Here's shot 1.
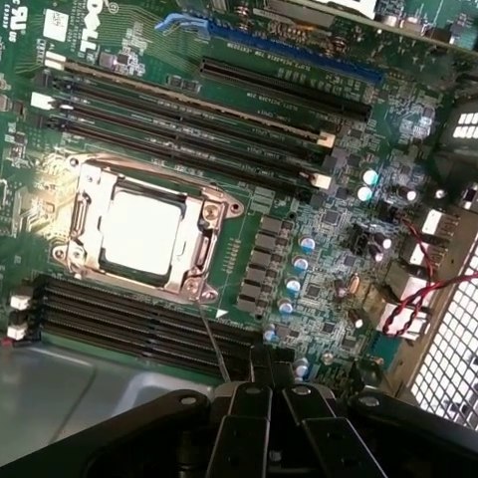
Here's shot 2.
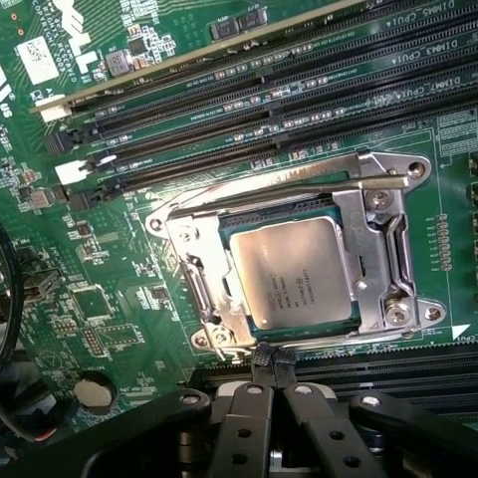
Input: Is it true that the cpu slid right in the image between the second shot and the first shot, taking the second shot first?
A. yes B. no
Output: B
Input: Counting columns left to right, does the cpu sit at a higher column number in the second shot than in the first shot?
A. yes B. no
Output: A
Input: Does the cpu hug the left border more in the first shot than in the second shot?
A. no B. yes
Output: B
